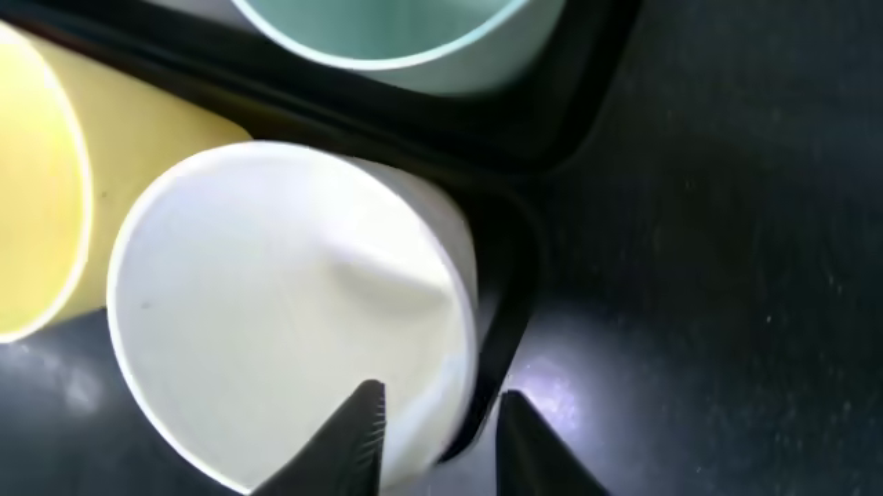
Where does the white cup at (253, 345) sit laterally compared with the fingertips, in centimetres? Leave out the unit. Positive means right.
-4.6

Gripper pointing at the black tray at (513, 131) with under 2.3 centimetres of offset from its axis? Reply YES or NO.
NO

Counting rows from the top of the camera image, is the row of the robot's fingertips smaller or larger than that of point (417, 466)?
smaller

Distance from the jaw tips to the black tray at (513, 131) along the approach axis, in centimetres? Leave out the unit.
8.6

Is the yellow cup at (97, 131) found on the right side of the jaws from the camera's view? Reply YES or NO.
NO

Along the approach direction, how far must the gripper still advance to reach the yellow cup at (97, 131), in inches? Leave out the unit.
1.0

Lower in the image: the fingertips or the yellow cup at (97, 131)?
the fingertips

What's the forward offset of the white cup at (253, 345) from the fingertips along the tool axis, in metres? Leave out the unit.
0.016

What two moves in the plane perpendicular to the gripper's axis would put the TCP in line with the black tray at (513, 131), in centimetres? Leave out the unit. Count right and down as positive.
(2.3, -4.0)

